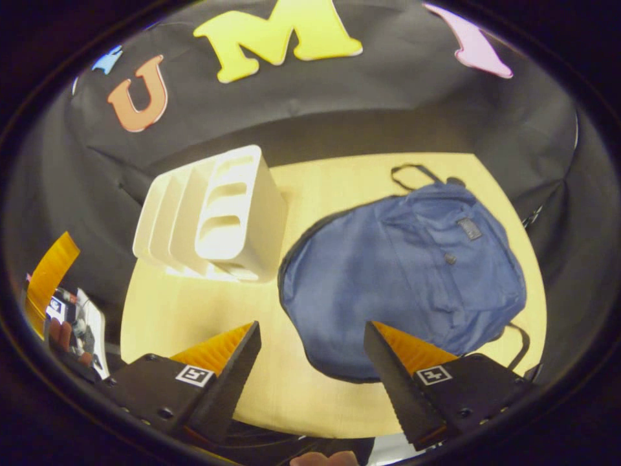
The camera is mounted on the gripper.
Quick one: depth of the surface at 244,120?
48.6 cm.

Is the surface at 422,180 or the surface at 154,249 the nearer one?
The surface at 154,249.

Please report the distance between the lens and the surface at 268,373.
33.3 cm.

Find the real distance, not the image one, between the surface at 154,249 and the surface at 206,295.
18.5 cm.

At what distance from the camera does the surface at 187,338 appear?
41.2 cm.

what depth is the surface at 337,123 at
48.6 cm.

